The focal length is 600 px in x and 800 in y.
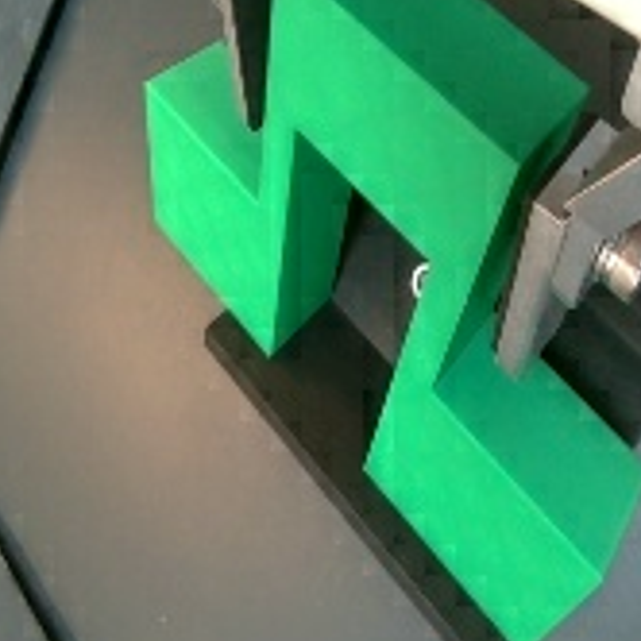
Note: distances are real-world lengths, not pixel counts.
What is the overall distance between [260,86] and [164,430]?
135 millimetres

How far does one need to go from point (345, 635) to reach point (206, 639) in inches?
2.48

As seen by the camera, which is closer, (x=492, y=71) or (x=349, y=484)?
(x=492, y=71)

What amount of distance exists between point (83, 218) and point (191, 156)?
0.117m

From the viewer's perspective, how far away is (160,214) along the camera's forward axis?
8.27 inches

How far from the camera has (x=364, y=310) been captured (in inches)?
8.22

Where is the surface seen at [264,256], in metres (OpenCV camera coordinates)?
(-0.016, -0.014, 0.174)

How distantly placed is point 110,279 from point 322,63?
17.2cm

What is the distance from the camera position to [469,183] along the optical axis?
11.1 cm

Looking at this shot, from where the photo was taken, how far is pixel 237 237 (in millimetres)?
180

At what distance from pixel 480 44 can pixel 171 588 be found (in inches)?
8.19

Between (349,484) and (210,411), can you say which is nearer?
(349,484)

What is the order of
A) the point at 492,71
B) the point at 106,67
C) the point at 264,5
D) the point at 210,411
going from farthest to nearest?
the point at 106,67 > the point at 210,411 > the point at 264,5 > the point at 492,71

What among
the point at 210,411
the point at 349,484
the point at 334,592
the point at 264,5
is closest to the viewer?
the point at 264,5

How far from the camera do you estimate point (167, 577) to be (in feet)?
0.839

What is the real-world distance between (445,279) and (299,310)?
7.9 cm

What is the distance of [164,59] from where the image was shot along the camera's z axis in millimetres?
256

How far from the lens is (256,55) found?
0.507 feet

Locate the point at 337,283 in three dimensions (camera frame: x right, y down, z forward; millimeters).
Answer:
(6, -10, 213)

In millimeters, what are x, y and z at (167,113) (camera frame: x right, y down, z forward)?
(-45, -45, 179)

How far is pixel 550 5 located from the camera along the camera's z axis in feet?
0.619

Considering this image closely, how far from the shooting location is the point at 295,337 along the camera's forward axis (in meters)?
0.205

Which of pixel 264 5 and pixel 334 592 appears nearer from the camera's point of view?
pixel 264 5
